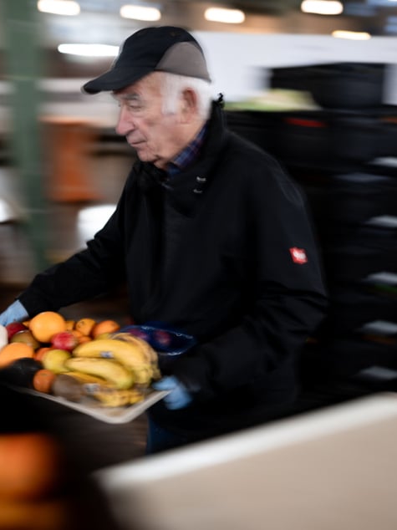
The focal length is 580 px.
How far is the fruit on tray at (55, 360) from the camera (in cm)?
126.0
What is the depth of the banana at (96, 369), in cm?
116.3
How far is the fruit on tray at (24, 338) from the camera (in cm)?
140.4
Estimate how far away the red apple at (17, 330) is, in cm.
147.5
